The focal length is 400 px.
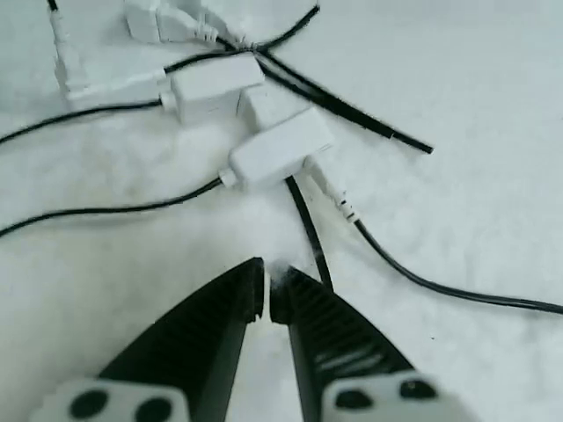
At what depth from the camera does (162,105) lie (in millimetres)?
228

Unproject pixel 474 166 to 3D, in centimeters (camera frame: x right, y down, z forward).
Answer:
(10.7, -2.6, 23.0)

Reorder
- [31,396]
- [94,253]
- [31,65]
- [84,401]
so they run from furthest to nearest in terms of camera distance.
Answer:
[31,65]
[94,253]
[31,396]
[84,401]

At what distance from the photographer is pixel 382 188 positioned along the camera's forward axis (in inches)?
8.49

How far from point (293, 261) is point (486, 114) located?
16.1 centimetres

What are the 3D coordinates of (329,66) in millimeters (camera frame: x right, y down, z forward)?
(26, -95, 259)

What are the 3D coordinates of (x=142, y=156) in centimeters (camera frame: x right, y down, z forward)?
(-7.7, -2.9, 21.0)

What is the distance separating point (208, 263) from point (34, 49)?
0.179 m

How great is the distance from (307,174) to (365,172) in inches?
1.29

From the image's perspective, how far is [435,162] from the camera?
0.228 metres

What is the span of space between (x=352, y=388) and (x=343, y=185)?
14.5 cm

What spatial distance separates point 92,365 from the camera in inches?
6.23

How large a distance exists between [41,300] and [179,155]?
0.093 metres

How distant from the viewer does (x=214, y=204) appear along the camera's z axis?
200mm

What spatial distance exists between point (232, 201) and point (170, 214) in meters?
0.031

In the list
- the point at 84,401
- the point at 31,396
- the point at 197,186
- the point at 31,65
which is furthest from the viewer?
the point at 31,65

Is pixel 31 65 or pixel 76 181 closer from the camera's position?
pixel 76 181

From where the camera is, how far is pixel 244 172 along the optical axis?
18.2cm

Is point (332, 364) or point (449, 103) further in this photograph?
point (449, 103)

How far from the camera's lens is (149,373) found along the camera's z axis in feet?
0.270

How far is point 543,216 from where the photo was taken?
0.217m

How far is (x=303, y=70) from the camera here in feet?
0.835

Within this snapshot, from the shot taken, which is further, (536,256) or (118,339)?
(536,256)
